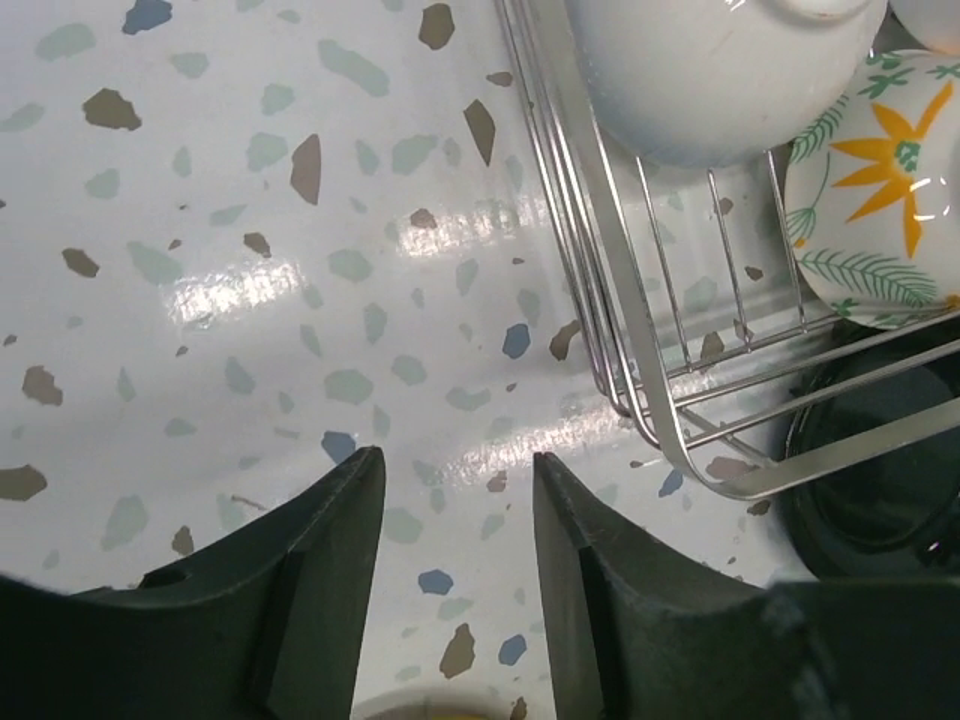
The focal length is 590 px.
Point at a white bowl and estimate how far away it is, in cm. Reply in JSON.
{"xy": [872, 173], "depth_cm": 22.0}
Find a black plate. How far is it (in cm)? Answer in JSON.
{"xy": [881, 518], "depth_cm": 30.1}
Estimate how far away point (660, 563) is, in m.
0.079
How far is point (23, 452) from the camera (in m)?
0.225
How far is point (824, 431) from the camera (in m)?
0.286
